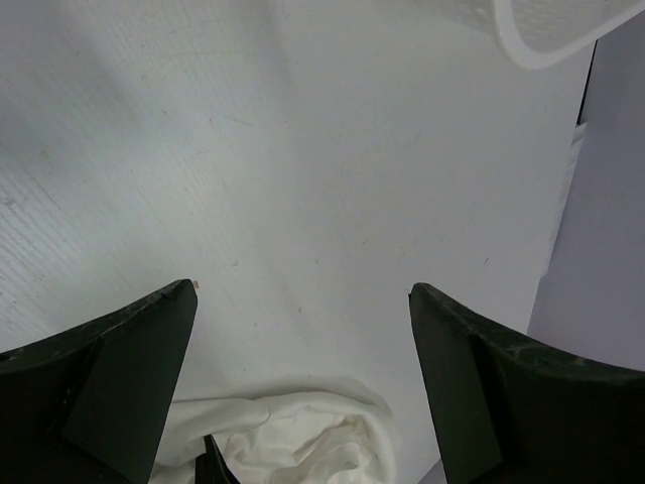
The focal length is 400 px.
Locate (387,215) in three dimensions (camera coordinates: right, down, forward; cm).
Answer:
(6.4, -2.7, 35.0)

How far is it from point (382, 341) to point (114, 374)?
0.391 m

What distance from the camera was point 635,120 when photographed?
49.5 centimetres

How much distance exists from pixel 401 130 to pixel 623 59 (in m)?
0.367

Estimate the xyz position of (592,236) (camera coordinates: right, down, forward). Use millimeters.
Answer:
(454, -15, 641)

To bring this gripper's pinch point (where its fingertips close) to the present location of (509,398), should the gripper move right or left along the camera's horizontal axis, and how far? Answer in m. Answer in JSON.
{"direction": "right", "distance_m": 0.042}

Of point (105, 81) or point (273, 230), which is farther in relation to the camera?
point (273, 230)

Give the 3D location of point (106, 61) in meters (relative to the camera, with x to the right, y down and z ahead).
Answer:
(-0.093, -0.082, 0.174)

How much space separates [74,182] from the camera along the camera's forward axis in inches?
7.43

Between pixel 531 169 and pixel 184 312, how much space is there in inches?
18.86

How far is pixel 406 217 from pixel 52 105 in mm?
284

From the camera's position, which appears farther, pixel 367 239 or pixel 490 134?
pixel 490 134

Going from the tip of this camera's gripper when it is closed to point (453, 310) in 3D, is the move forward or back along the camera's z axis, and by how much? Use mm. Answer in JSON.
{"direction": "back", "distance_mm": 40}

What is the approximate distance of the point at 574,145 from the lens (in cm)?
55.7

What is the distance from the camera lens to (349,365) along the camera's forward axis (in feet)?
1.424

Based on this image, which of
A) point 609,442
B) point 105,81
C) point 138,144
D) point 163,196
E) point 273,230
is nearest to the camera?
point 609,442

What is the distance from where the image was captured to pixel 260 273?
0.955 feet

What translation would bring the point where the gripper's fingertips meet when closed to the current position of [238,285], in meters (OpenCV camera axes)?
(-0.049, 0.012, 0.134)

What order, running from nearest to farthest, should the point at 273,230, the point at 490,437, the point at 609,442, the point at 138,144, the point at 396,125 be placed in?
1. the point at 609,442
2. the point at 490,437
3. the point at 138,144
4. the point at 273,230
5. the point at 396,125

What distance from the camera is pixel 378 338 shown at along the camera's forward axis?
0.446 meters

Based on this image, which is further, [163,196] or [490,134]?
[490,134]

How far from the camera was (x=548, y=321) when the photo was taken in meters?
0.833

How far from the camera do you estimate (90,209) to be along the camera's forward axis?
0.199 meters

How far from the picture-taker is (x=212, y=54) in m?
0.200

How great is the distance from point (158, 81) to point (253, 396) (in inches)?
10.70

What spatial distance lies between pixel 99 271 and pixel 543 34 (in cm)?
28.8

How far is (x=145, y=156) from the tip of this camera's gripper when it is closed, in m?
0.117
